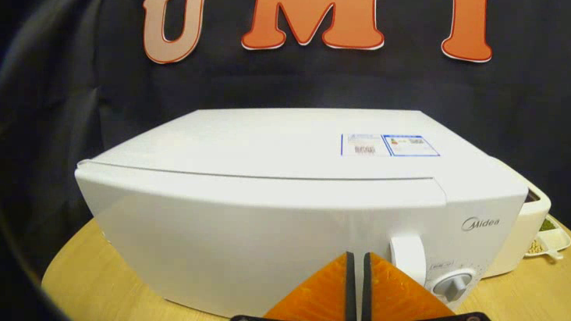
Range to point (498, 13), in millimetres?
375
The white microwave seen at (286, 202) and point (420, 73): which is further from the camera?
point (420, 73)
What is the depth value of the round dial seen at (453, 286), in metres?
0.152
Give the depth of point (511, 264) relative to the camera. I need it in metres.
0.235
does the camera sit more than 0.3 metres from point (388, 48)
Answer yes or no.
Yes
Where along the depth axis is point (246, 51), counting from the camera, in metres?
0.575
